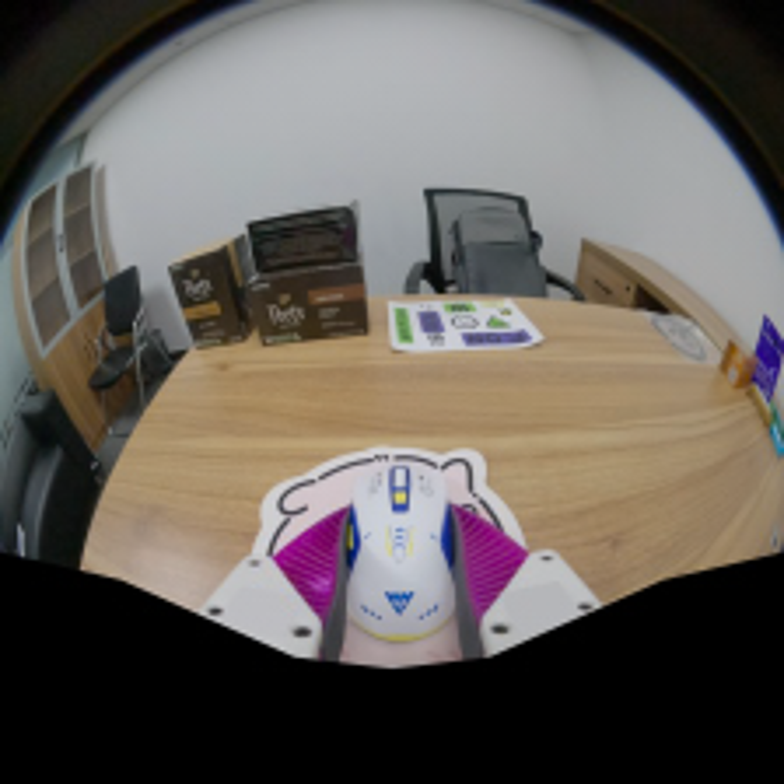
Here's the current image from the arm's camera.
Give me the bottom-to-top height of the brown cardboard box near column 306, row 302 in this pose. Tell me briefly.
I'd say 9.4cm.
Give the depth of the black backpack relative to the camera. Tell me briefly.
The camera is 91.8cm from the black backpack.
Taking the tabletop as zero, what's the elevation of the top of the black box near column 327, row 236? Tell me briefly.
It reaches 16.3cm.
